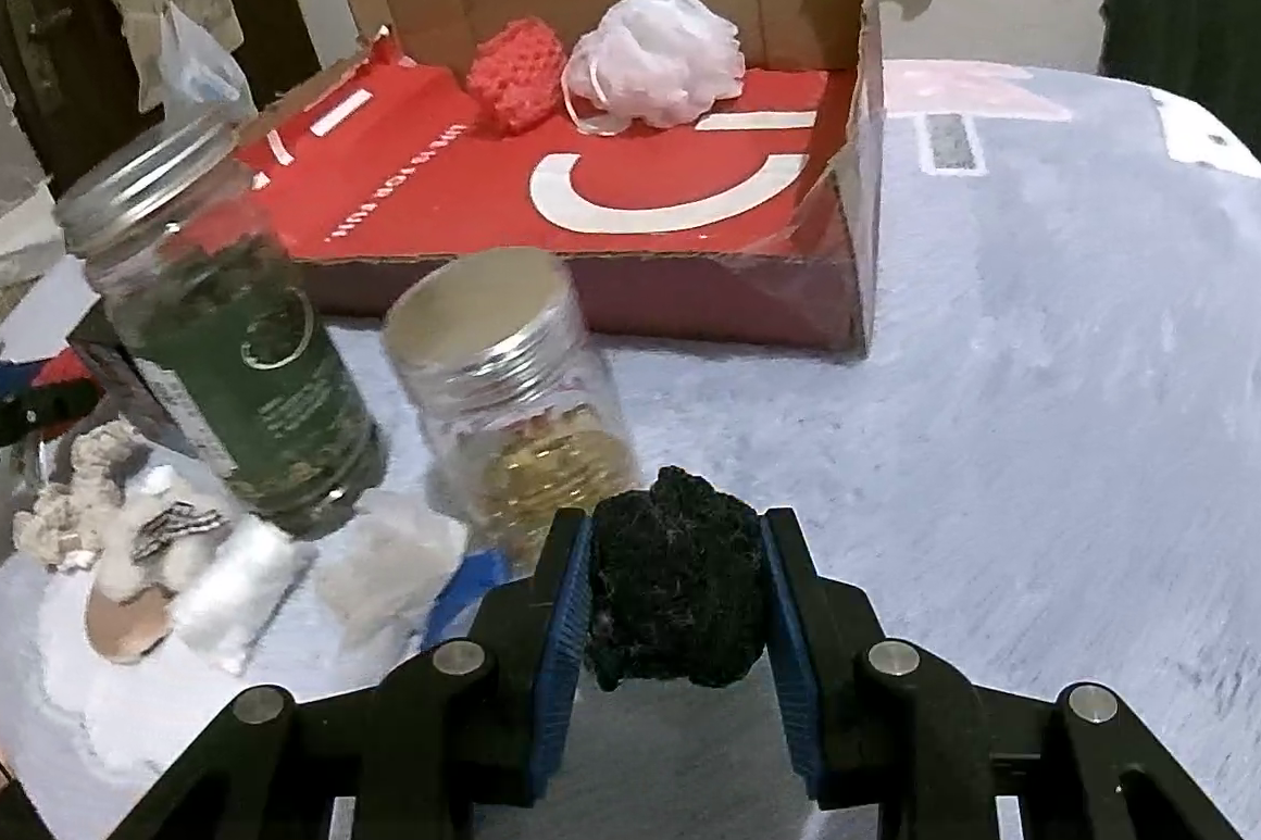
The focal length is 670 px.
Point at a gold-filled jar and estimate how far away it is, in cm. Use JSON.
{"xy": [513, 416], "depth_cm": 12.5}
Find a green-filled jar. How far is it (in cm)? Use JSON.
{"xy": [231, 362], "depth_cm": 14.7}
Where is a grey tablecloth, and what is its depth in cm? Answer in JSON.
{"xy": [1111, 427], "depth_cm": 16.3}
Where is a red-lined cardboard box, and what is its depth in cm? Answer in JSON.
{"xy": [818, 286], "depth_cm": 18.0}
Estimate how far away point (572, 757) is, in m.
0.127
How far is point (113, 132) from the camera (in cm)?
92.5
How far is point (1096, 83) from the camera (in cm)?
33.5
